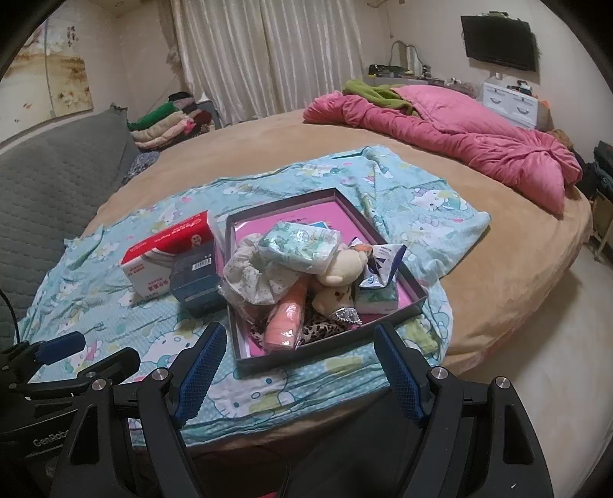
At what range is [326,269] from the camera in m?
0.23

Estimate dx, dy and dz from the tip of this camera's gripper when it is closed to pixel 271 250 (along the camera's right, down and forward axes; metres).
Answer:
(-0.033, -0.048, 0.112)

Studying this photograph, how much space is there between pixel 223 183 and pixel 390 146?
22.78 inches

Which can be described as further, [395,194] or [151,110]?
[151,110]

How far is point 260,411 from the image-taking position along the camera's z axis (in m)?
0.22

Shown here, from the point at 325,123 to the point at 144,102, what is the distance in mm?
2409

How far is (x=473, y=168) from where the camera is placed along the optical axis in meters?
0.54

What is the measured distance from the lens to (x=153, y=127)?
1.45 metres

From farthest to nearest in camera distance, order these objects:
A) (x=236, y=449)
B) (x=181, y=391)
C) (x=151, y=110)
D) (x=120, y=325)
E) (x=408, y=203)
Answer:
(x=151, y=110) → (x=408, y=203) → (x=120, y=325) → (x=236, y=449) → (x=181, y=391)

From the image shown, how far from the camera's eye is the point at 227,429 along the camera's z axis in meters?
0.21

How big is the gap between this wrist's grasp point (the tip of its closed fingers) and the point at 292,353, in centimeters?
11.9

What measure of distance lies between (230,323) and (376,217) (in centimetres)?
28.6

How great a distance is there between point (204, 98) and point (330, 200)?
106.89 inches

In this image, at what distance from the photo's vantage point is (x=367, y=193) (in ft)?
1.47

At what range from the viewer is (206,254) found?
1.035ft

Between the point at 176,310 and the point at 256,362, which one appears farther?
the point at 176,310

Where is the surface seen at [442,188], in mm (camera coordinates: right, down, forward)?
(320, -169, 454)

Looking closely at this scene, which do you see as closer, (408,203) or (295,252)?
(295,252)

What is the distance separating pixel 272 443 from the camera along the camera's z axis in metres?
0.22

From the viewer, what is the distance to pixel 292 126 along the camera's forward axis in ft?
3.77

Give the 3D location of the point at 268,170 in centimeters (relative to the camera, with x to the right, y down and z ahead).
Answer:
(-10.4, -28.2, 68.4)

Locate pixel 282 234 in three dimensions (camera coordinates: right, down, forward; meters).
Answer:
(-0.022, -0.029, 0.252)

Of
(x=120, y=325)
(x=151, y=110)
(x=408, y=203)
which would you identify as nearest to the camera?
(x=120, y=325)

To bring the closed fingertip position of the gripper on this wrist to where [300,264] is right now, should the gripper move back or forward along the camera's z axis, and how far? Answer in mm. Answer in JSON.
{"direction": "forward", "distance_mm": 104}

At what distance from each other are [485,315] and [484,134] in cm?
69.4

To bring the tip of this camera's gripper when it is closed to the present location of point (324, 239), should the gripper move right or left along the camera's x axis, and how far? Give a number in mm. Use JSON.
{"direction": "right", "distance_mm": 22}

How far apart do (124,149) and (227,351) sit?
1.79m
